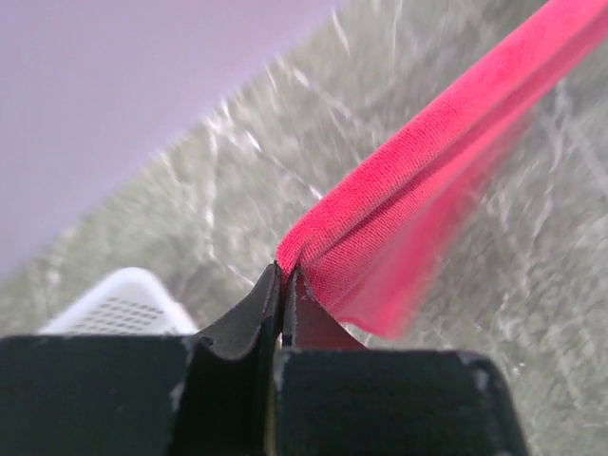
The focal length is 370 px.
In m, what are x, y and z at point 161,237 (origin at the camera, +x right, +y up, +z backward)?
(-0.175, -0.009, -0.457)

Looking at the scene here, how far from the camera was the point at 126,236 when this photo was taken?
466 mm

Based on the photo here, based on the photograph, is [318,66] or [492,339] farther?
[318,66]

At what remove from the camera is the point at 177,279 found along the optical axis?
17.46 inches

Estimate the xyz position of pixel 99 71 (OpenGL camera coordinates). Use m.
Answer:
(-0.192, 0.149, -0.347)

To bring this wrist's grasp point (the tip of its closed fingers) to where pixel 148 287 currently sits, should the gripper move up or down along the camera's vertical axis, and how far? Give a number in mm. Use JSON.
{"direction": "down", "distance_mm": 34}

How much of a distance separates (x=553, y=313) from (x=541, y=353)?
0.135 ft

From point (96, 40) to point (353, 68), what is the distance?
0.278 m

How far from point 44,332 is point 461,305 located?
40.9 cm

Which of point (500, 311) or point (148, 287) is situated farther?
point (500, 311)

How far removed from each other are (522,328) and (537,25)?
0.311 metres

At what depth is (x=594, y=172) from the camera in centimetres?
38.3

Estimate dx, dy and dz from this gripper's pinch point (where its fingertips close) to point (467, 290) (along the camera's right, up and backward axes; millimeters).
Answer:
(177, -44, -234)

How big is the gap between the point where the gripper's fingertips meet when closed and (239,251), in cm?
29.4

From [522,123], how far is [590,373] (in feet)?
0.857

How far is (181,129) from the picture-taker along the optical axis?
480 millimetres

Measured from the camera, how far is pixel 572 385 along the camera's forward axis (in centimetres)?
34.8

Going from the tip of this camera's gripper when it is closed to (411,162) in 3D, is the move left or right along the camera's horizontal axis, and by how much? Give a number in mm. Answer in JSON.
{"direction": "right", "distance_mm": 50}

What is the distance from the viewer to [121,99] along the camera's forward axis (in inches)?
15.18

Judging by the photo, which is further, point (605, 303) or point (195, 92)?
point (195, 92)

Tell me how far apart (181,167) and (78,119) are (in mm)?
126

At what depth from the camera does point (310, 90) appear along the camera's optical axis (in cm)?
45.8

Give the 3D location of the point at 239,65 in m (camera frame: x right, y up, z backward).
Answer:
(-0.077, 0.203, -0.455)

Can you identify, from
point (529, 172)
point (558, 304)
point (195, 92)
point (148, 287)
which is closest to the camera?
point (148, 287)

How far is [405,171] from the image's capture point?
0.492 feet

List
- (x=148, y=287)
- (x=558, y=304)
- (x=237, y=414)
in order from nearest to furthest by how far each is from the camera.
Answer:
(x=237, y=414) < (x=148, y=287) < (x=558, y=304)

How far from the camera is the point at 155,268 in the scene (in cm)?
45.1
